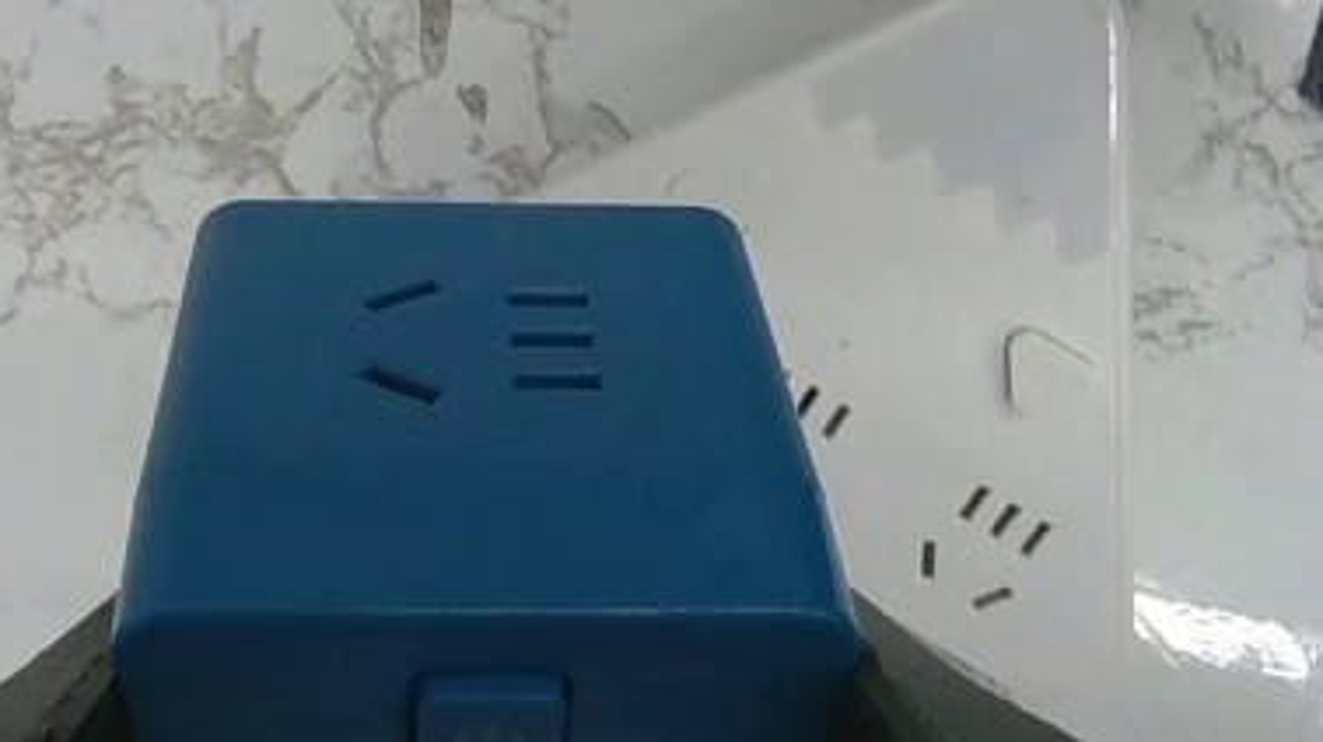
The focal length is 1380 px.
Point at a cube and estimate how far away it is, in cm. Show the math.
Location: (484, 491)
Endpoints: (120, 596), (845, 596)
Span in pixels = 845 - 120 = 725 px
Physical span: about 5.7 cm
Depth = focal length * physical span / span in pixels = 1380 * 5.7 / 725 = 10.8 cm
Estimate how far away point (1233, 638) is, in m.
0.277
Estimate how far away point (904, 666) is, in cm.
10.9
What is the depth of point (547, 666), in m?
0.108
